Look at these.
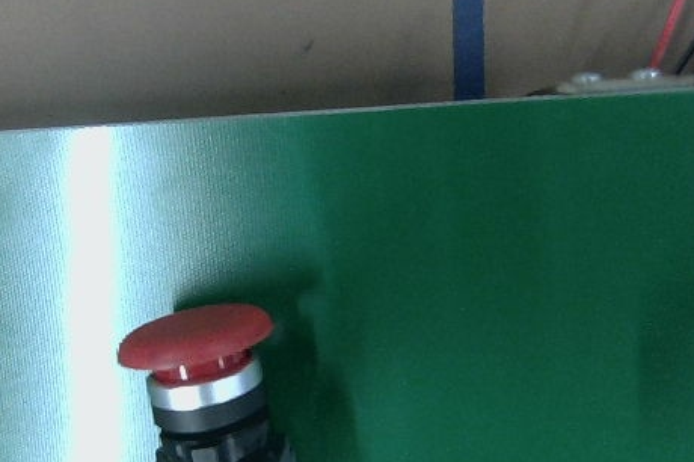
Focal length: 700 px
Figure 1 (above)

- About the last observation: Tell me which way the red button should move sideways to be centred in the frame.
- right
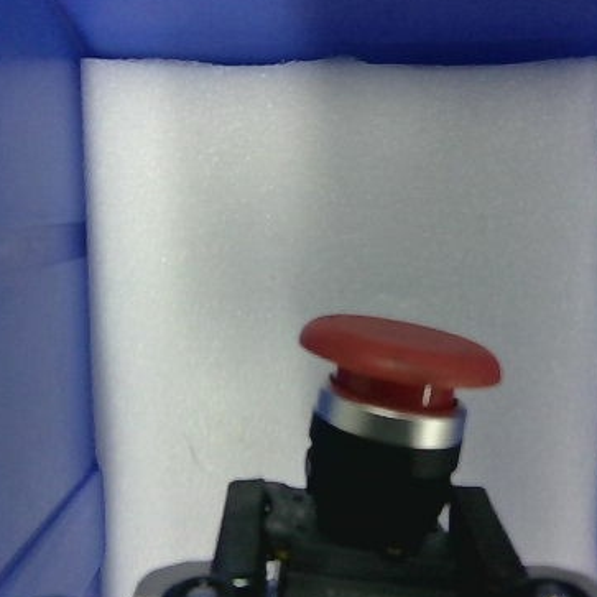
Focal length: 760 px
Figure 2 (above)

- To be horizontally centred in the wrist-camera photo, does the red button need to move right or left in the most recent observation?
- left
